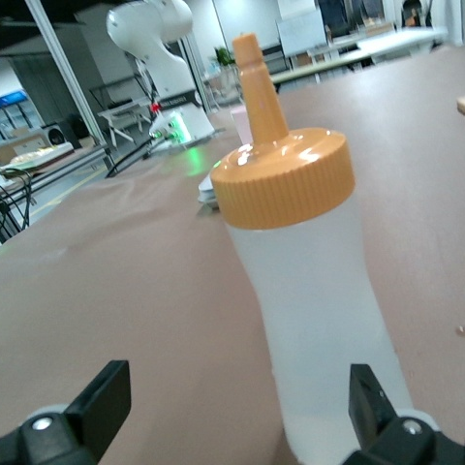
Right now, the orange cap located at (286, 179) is 9.1 centimeters from the gripper tips.
